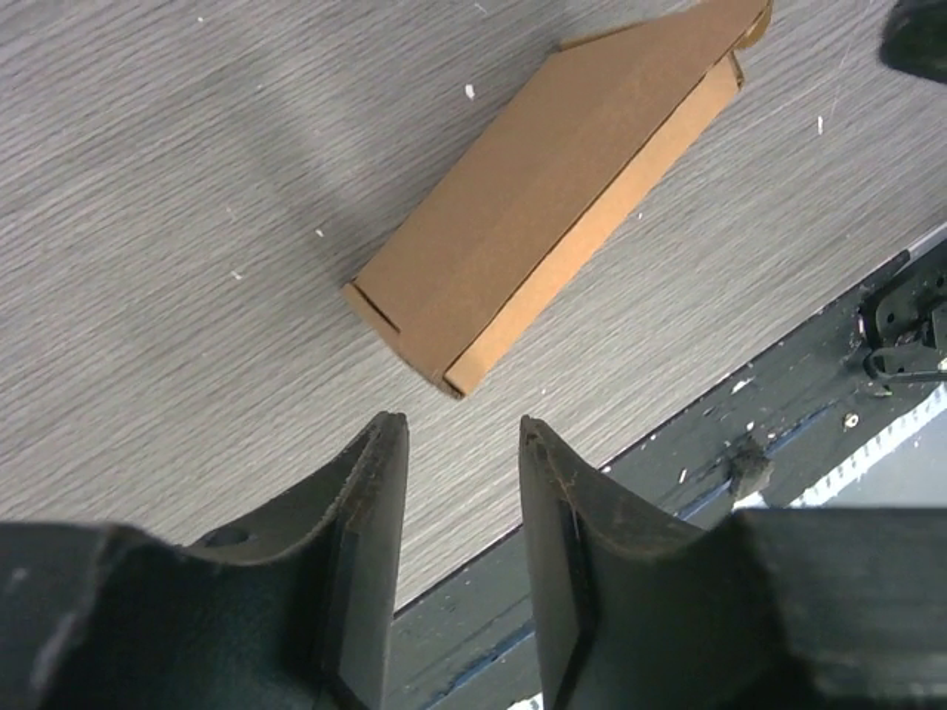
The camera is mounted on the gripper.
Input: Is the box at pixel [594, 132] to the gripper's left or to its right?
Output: right
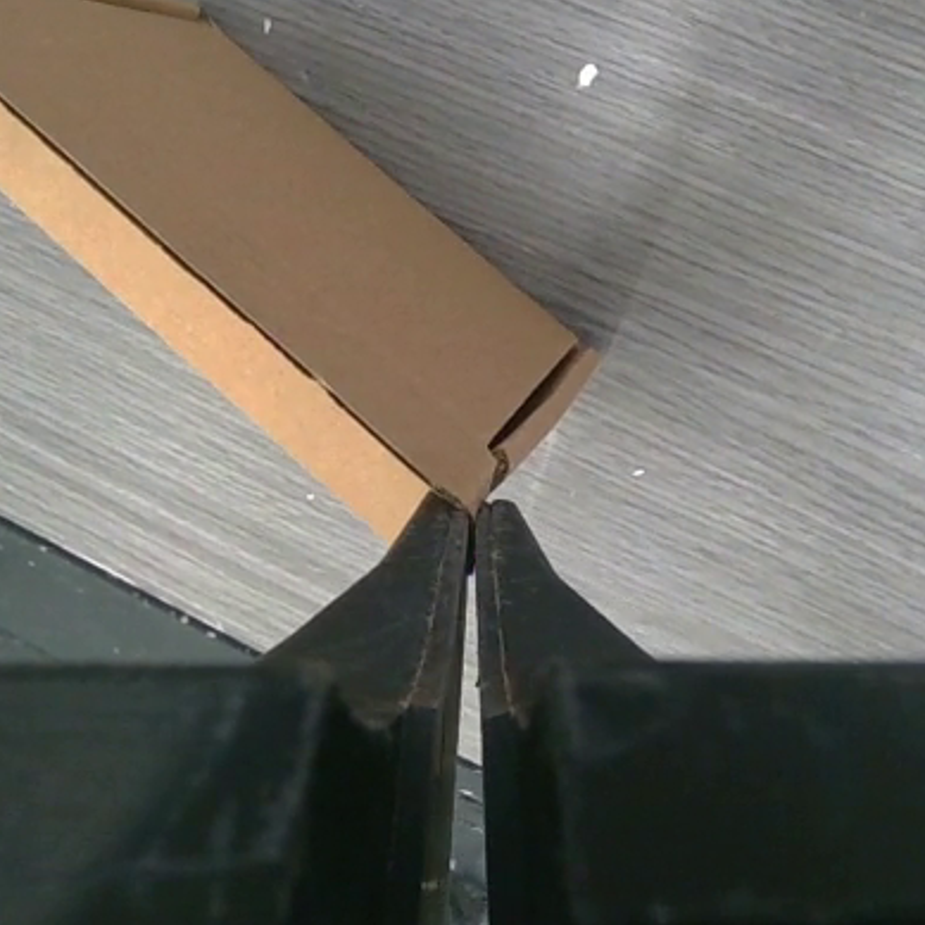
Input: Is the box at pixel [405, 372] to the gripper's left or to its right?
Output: left
